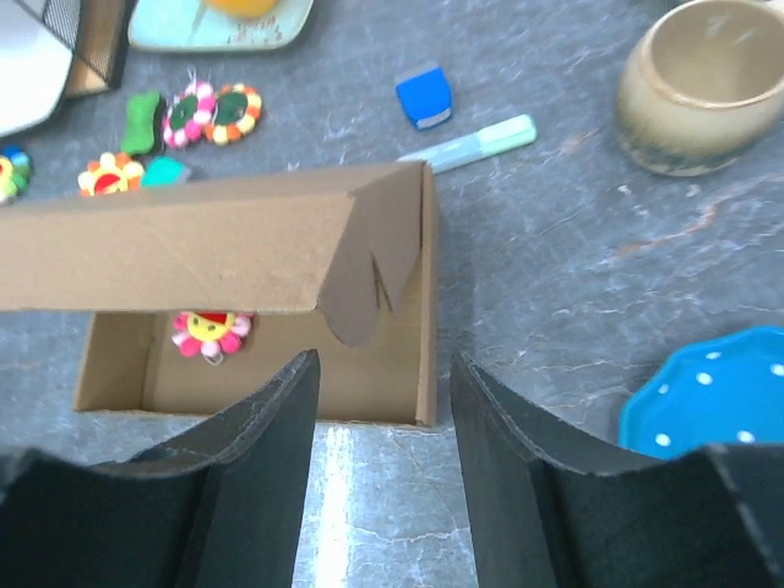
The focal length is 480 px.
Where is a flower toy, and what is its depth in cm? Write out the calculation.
Location: (208, 333)
Opposite edges: (173, 337), (241, 339)
Apparent size = sqrt((241 - 173)**2 + (339 - 337)**2) = 68 px
Real size ~ 5.7 cm
Distance = focal length * real size / apparent size = 480 * 5.7 / 68 = 40.2 cm
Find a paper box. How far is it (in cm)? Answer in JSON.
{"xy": [322, 251], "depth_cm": 15.5}
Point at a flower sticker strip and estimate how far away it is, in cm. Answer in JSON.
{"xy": [238, 110], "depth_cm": 45.7}
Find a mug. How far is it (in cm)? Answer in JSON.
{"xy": [701, 85], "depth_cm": 33.5}
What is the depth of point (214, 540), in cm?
6.1
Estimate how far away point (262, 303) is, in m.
0.143
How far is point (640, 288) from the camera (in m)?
0.340
